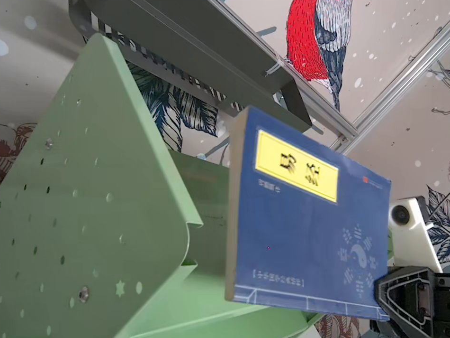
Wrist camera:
the yellow label at pixel (281,160) width:
1.1 inches
